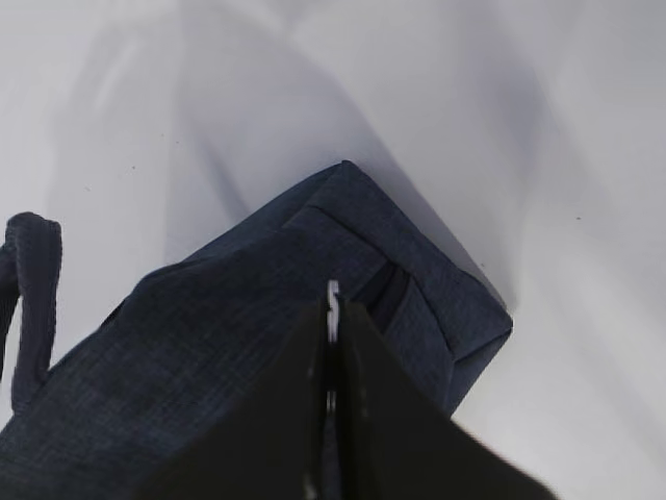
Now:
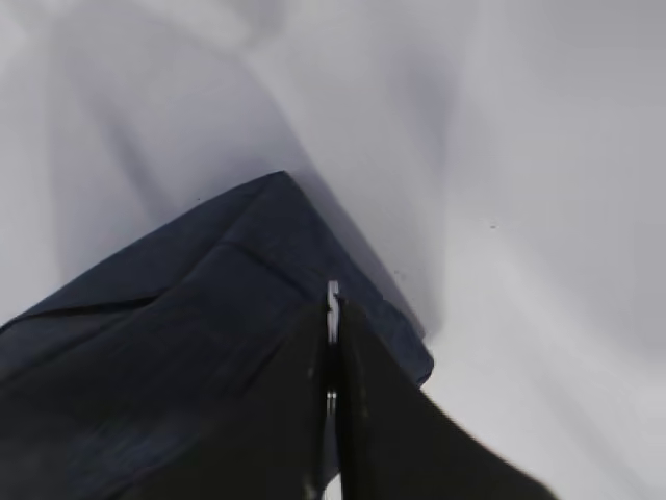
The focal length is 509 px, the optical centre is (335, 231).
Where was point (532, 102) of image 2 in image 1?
[630, 91]
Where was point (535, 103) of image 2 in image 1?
[633, 92]
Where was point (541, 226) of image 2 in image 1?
[634, 214]
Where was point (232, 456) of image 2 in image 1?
on the gripper
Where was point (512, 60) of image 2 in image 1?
[612, 50]
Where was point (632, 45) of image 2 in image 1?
out of view
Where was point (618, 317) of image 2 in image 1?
out of view
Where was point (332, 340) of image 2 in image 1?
on the gripper
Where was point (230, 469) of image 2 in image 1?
on the gripper
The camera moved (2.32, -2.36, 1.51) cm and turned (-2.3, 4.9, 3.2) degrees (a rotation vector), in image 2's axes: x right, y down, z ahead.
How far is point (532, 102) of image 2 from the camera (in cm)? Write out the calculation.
Same point in image 1: (630, 91)
Lens distortion: small
With the camera's turn undone = (630, 91) rotated by (2.3, -4.9, -3.2) degrees = (569, 61)
Parallax in y = 61 - 102 = -41 px
Pixels from centre = 61 - 231 = -170 px
Depth = (focal length * move down - pixels from centre * move ahead) / parallax = (509 * (-2.36) - (-170) * 1.51) / (-41) = (-1201.24 - (-256.7)) / (-41) = -944.54 / (-41) = 23.0 cm
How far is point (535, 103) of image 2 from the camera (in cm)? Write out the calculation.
Same point in image 1: (633, 92)
Lens distortion: small
With the camera's turn undone = (633, 92) rotated by (2.3, -4.9, -3.2) degrees = (572, 62)
Parallax in y = 62 - 103 = -41 px
Pixels from centre = 62 - 231 = -169 px
Depth = (focal length * move down - pixels from centre * move ahead) / parallax = (509 * (-2.36) - (-169) * 1.51) / (-41) = (-1201.24 - (-255.19)) / (-41) = -946.05 / (-41) = 23.1 cm
